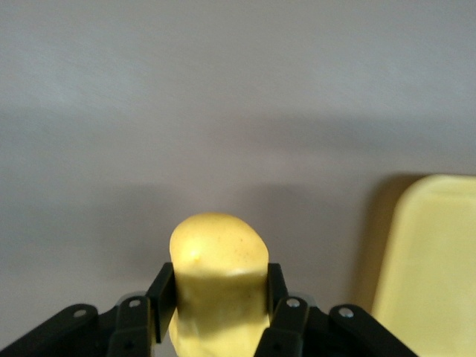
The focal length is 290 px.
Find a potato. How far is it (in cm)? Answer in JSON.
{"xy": [219, 256], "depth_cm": 13.3}
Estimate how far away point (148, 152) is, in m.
0.254
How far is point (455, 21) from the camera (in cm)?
23.7
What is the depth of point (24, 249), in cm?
27.3
